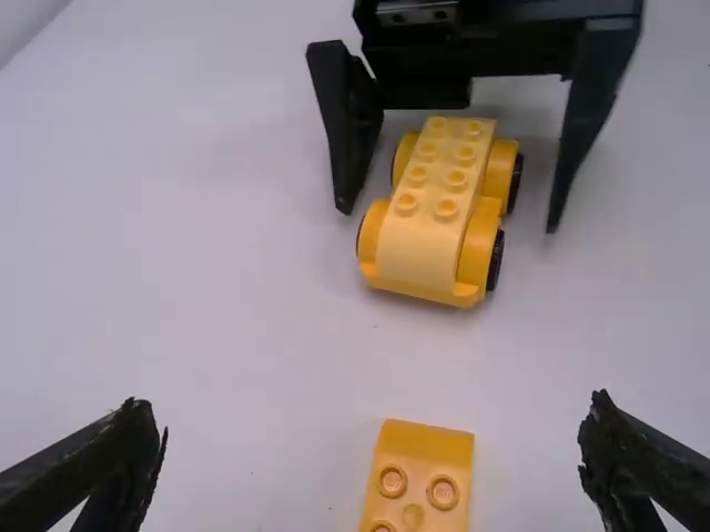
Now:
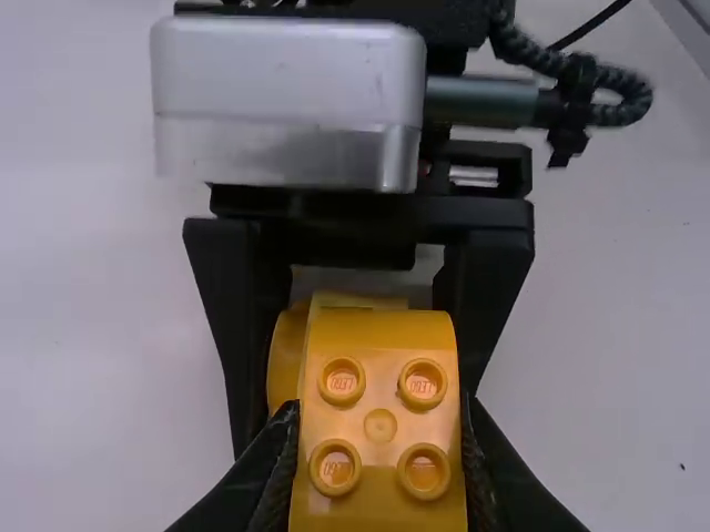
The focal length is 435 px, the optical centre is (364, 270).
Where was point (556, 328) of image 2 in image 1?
[613, 151]
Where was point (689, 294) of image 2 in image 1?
out of view
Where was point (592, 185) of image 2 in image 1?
[657, 50]
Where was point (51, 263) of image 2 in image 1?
[230, 142]
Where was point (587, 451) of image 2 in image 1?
[635, 224]
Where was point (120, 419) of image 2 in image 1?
[288, 220]
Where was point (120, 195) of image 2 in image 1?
[269, 99]
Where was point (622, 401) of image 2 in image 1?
[670, 193]
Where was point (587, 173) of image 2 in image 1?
[652, 41]
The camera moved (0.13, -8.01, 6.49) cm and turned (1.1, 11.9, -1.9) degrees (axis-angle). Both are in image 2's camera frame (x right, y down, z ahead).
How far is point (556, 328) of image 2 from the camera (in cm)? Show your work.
In image 1: (613, 151)
Lens distortion: small
Without the rotation = (613, 151) rotated by (-1.1, -11.9, 1.9) degrees = (507, 176)
Shift in y = 176 − 328 = -152 px
Pixels from centre = 176 − 270 = -94 px
Depth = (focal length × move down − pixels from centre × move ahead) ÷ shift = (435 × (-8.01) − (-94) × 6.49) ÷ (-152) = (-3484.35 − (-610.06)) ÷ (-152) = -2874.29 ÷ (-152) = 18.9 cm
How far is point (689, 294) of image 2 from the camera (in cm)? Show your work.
In image 1: out of view, so can't triangulate
Depth ≈ 19.7 cm
